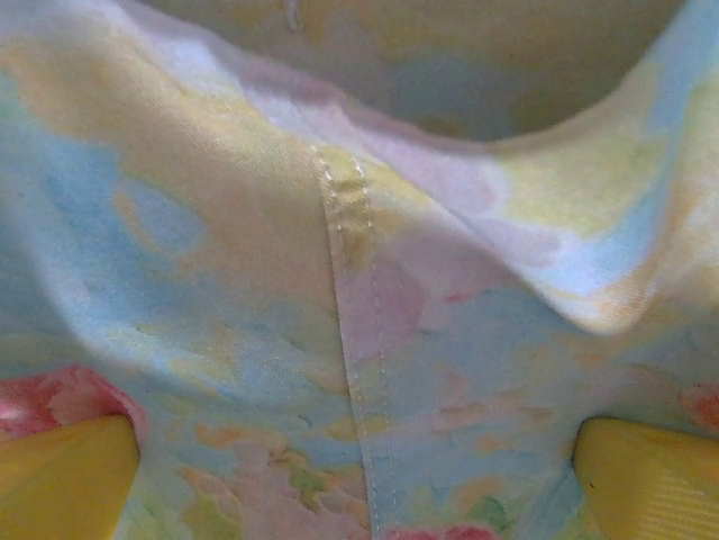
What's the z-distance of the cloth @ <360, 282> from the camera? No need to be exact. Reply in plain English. 0.07 m.
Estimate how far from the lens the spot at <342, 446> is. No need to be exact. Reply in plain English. It's 0.09 m away.
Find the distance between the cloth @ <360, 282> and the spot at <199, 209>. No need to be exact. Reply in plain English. That's roughly 0.03 m.
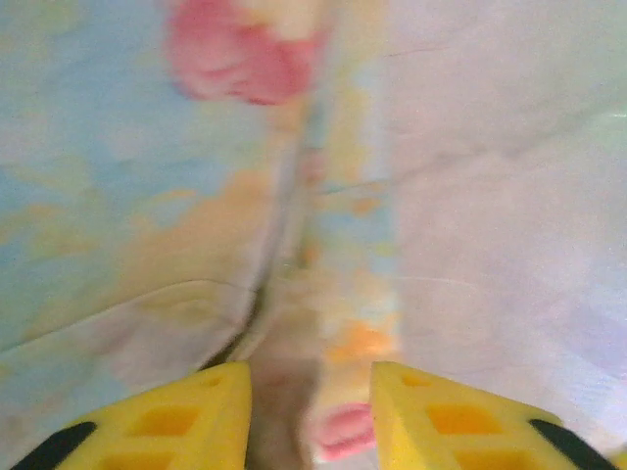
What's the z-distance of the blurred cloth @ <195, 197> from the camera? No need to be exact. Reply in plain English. 0.11 m.
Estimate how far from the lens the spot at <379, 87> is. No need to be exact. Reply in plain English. It's 0.12 m away.
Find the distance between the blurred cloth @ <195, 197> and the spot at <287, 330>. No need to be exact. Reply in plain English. That's roughly 0.06 m.
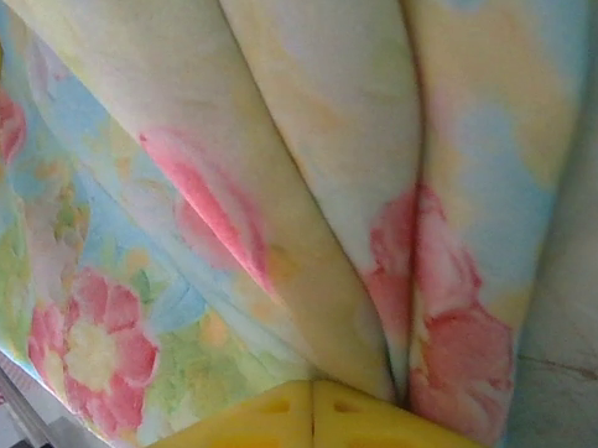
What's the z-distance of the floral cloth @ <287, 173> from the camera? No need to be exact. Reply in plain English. 0.07 m.
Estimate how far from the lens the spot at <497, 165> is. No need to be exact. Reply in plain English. It's 0.06 m away.
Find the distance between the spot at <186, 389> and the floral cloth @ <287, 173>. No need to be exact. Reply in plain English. That's roughly 0.07 m.
